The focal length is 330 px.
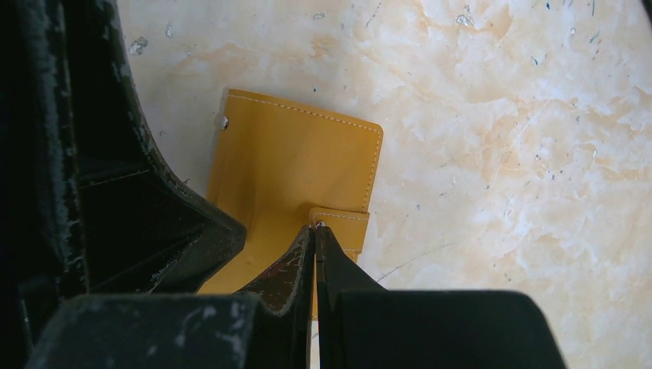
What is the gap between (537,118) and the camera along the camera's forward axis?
0.21m

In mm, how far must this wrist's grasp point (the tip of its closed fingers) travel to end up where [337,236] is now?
22

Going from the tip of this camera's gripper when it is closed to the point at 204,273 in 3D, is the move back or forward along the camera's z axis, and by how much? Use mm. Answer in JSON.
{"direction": "back", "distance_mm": 29}

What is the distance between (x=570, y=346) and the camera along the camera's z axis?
9.91 inches

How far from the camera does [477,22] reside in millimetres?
193

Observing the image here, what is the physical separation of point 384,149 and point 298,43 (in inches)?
2.84

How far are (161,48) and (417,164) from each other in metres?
0.14

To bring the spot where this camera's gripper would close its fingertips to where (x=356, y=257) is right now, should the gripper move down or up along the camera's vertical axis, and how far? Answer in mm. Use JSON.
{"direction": "down", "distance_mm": 19}

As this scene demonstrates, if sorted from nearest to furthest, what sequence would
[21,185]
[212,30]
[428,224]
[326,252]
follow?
[21,185] → [326,252] → [212,30] → [428,224]

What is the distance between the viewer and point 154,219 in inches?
3.32

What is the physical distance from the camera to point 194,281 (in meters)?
0.12

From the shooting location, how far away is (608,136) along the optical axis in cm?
23.4

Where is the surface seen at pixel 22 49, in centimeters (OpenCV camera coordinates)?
(-3.8, -1.7, 4.1)

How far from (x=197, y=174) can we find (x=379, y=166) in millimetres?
96

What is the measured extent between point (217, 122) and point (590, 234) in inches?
10.59

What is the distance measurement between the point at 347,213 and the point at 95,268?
11.4 centimetres

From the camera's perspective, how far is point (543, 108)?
0.21m

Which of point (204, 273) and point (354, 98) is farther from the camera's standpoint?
point (354, 98)

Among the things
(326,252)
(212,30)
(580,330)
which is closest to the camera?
(326,252)

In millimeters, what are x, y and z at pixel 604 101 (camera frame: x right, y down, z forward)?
(194, -60, 229)

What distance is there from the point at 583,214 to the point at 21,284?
29.9cm

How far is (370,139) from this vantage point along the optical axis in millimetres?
169

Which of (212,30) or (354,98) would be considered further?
(354,98)

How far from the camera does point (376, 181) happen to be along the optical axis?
188mm

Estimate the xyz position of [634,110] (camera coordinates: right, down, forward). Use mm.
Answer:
(223, -55, 238)

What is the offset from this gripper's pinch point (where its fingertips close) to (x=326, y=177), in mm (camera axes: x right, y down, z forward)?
(4, -25, 15)

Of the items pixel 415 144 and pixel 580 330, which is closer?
pixel 415 144
